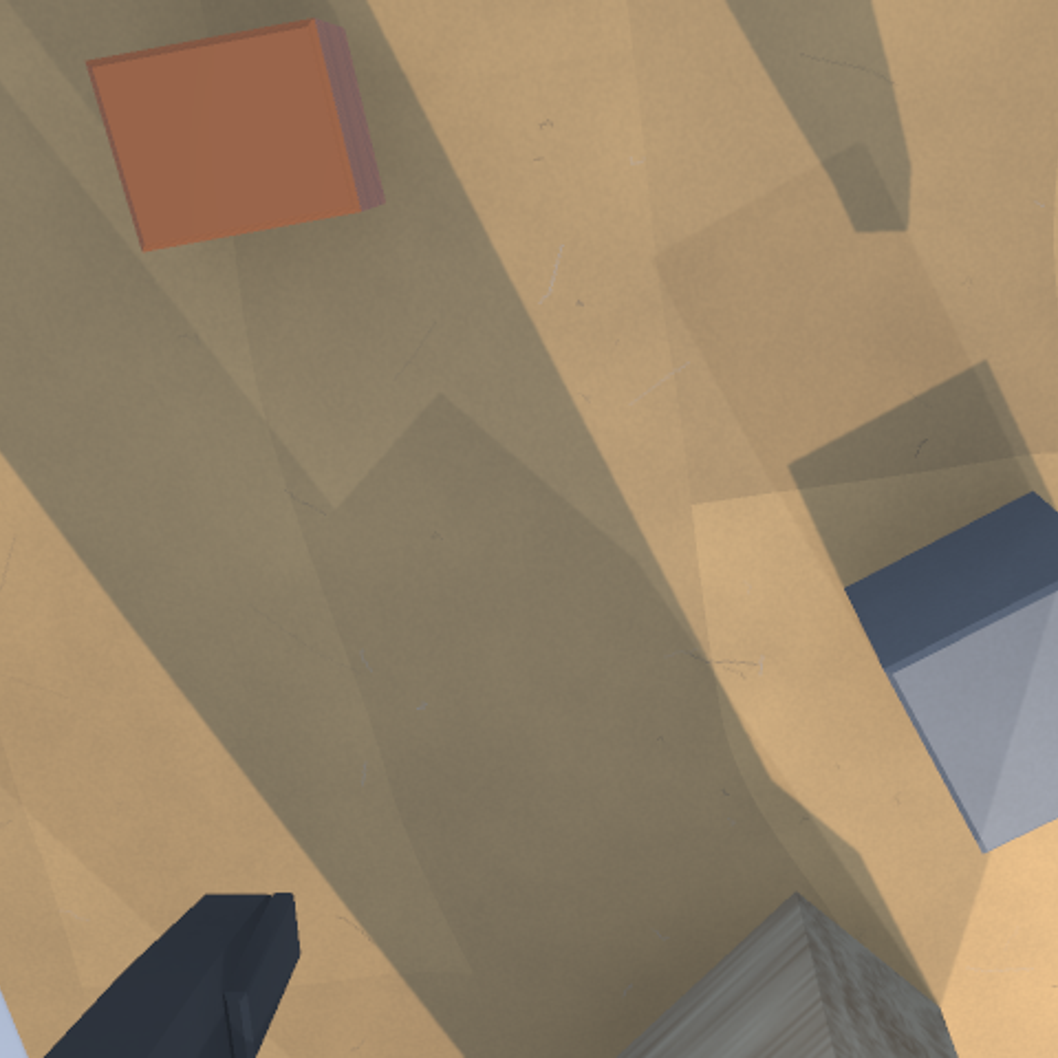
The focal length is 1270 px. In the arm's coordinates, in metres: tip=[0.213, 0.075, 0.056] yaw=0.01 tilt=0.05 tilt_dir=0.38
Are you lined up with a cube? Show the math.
Cube: pixel (1021, 668)
Going straight down, the gripper lands at: (716, 590)
Gap right in the image ≈ 0.038 m
Gap up in the image ≈ 0.001 m
Image right, in the arm's axes = (cos(yaw), sin(yaw)) = (cos(0.01), sin(0.01)) = (1.000, 0.010)
Image up, in the arm's axes = (-sin(yaw), cos(yaw)) = (-0.010, 1.000)
Move = gap right × image right + gap up × image up = 0.038 × (1.000, 0.010) + 0.001 × (-0.010, 1.000) = (0.038, 0.001) m
New position = tip + move = (0.213, 0.075) + (0.038, 0.001) = (0.251, 0.076) m
Distance to move = √(0.038² + 0.001²) = 0.038 m
Lined up (within 0.02 m)? 0.038 ≥ 0.02, so no
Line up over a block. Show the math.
Block: pixel (239, 133)
Going straight down, the gripper lands at: (716, 590)
Gap right in the image ≈ -0.059 m
Gap up in the image ≈ 0.067 m
Image right, in the arm's axes = (cos(yaw), sin(yaw)) = (cos(0.01), sin(0.01)) = (1.000, 0.010)
Image up, in the arm's axes = (-sin(yaw), cos(yaw)) = (-0.010, 1.000)
Move = gap right × image right + gap up × image up = -0.059 × (1.000, 0.010) + 0.067 × (-0.010, 1.000) = (-0.060, 0.066) m
New position = tip + move = (0.213, 0.075) + (-0.060, 0.066) = (0.153, 0.141) m
Distance to move = √((-0.060)² + 0.066²) = 0.089 m
Already lined up (within 0.02 m)? 0.089 ≥ 0.02, so no
